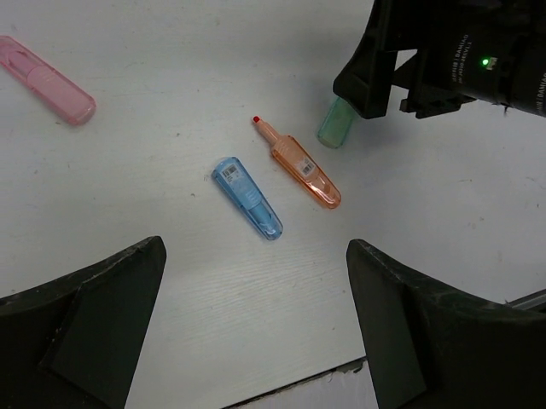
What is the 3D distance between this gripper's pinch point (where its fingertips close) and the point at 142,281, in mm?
49

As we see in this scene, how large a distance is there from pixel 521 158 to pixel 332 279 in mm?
313

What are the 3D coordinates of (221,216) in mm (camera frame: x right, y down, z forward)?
(-41, 8, 304)

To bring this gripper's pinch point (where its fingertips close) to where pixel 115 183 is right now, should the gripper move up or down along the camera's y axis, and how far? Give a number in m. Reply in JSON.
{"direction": "up", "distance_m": 0.037}

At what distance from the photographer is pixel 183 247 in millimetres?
292

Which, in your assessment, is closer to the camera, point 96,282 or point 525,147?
point 96,282

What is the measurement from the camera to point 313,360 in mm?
321

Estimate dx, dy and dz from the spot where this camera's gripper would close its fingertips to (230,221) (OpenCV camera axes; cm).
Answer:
(-2.7, -0.4, 15.7)

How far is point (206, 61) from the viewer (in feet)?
1.020

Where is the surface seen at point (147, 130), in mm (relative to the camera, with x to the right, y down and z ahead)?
(-104, -67, 290)

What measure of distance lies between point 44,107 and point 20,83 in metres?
0.025

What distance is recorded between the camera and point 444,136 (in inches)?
15.46

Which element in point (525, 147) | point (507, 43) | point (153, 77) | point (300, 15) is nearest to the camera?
point (507, 43)

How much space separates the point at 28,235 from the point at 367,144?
0.322m

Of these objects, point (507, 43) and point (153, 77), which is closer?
point (507, 43)

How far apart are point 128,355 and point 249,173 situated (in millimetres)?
221

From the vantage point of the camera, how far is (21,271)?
254 mm

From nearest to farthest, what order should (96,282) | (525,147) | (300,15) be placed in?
(96,282) → (300,15) → (525,147)

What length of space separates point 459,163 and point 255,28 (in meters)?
0.279

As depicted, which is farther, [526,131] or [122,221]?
[526,131]

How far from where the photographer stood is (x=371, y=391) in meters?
0.336

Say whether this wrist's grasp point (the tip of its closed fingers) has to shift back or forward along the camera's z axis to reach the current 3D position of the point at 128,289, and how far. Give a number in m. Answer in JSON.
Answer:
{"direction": "back", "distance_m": 0.037}

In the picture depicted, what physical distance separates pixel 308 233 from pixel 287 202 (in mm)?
37

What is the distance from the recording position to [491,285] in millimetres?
397

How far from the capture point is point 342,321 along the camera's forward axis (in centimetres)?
33.3

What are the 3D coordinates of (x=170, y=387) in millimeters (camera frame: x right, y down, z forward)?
(-81, 151, 280)

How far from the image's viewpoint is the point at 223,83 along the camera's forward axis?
31.5cm
